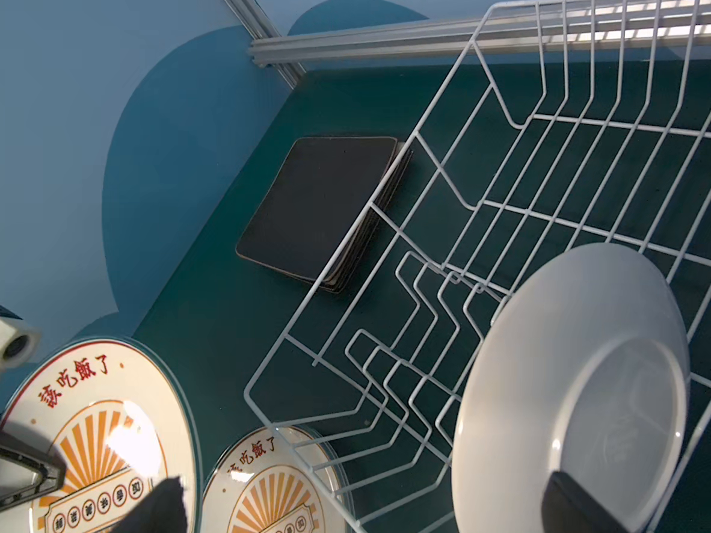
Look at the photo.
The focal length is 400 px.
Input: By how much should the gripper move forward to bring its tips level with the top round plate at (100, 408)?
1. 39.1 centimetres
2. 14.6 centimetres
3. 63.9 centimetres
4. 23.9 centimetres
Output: 2.
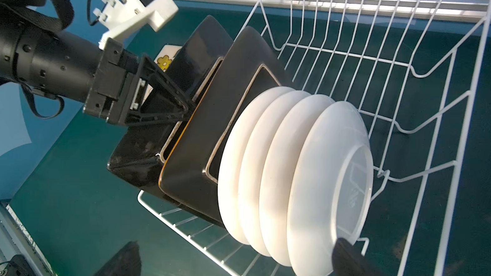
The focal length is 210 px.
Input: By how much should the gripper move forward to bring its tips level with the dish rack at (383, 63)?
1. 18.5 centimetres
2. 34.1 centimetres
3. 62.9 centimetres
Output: 2.
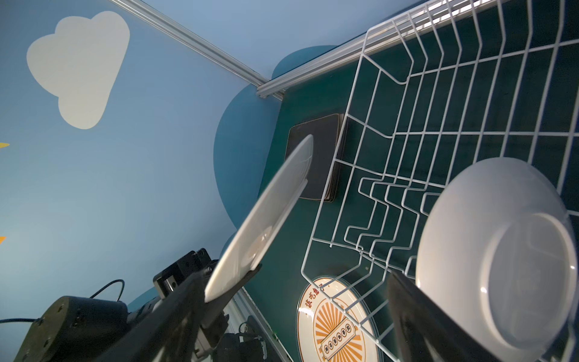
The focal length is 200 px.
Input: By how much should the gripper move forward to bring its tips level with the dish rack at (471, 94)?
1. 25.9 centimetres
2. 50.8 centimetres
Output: 1.
